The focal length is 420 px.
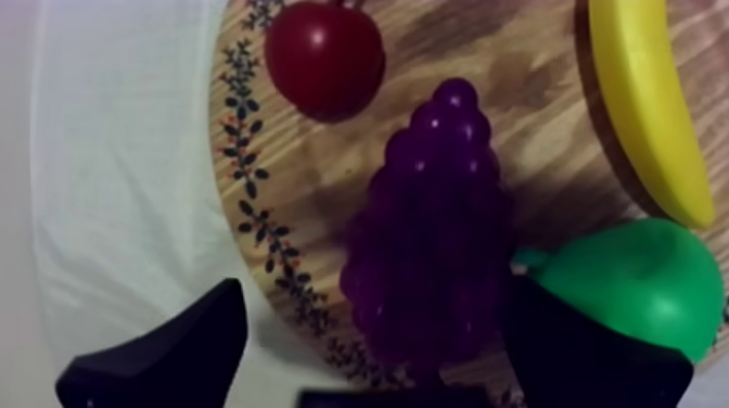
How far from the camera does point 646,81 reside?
12.5cm

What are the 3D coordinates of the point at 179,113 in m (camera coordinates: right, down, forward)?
(-0.112, -0.057, 0.233)

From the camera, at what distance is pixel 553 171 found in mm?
178

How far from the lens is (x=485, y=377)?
0.196 meters

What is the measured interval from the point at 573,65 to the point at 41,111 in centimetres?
39.3

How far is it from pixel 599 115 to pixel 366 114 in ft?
0.365

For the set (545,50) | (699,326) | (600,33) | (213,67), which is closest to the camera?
(699,326)

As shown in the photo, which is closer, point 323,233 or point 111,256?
point 323,233

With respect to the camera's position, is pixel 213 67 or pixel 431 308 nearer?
pixel 431 308

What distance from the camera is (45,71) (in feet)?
0.887

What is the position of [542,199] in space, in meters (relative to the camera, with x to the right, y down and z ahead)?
(0.082, -0.004, 0.181)

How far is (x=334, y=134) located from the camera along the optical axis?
0.669 feet

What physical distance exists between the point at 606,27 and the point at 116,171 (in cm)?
29.9

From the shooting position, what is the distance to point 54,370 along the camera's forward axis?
0.339m

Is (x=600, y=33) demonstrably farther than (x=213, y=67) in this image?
No

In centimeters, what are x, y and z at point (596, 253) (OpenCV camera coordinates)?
(9.0, 1.8, 14.5)

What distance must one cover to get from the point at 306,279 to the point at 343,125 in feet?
0.265

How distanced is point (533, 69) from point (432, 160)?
2.82 inches

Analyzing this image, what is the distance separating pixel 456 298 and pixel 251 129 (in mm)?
132

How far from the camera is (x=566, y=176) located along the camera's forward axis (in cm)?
17.6

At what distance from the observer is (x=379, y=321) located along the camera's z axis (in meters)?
0.155

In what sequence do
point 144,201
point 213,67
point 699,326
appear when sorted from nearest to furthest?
point 699,326 → point 213,67 → point 144,201

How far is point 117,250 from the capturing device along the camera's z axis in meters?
0.269
